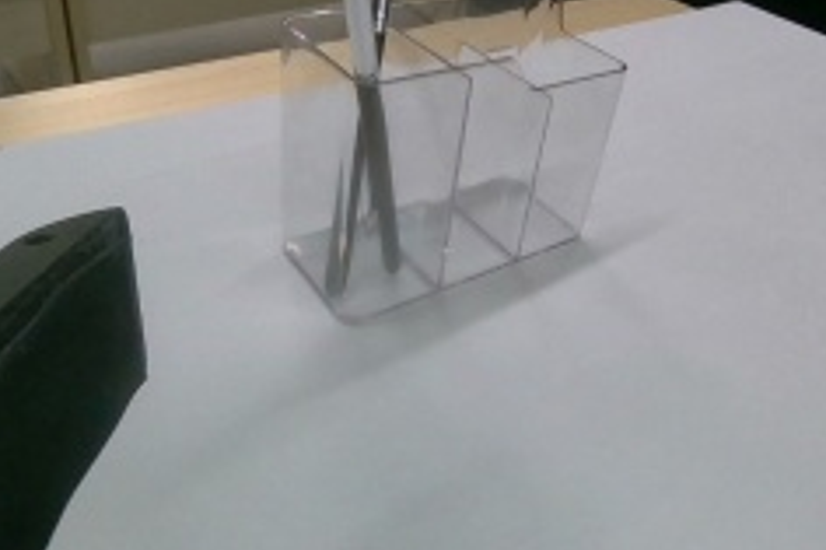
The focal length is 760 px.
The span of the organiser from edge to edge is 130 mm.
